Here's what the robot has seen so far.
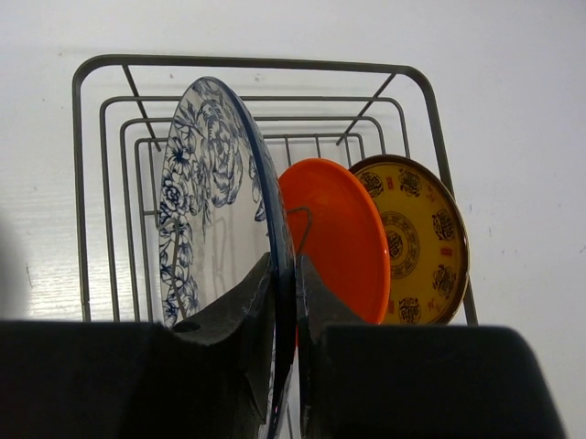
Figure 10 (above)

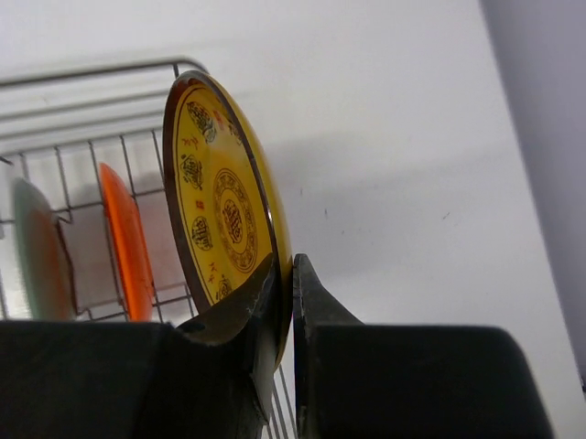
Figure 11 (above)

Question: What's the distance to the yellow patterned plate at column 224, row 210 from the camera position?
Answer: about 206 mm

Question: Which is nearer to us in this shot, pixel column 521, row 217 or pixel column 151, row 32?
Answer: pixel column 151, row 32

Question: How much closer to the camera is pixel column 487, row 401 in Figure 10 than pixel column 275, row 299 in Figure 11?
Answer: 80 mm

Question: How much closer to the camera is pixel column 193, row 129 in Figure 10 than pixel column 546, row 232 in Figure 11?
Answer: 246 mm

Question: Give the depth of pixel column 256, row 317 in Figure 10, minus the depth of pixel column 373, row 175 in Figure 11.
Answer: -337 mm

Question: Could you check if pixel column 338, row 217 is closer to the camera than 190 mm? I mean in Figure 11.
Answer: no

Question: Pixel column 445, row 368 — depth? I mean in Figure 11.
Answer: about 31 mm

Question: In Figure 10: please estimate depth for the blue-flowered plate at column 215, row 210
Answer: about 206 mm

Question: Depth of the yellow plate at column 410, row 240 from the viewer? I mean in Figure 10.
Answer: about 278 mm

